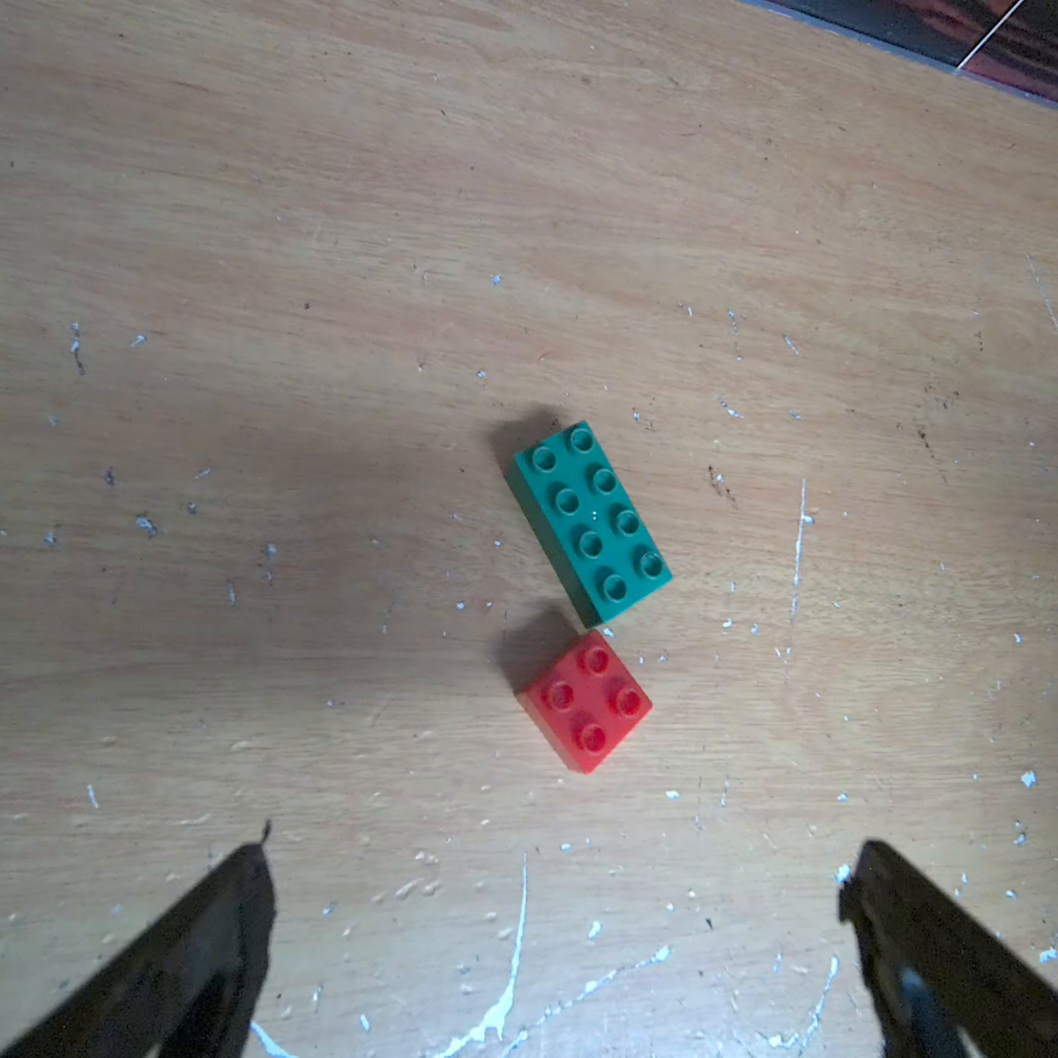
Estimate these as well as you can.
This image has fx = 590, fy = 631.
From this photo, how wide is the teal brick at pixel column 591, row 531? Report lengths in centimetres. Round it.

About 4 cm.

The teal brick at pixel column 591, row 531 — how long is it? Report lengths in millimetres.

Probably 63 mm.

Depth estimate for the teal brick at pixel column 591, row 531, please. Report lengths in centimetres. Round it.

Roughly 21 cm.

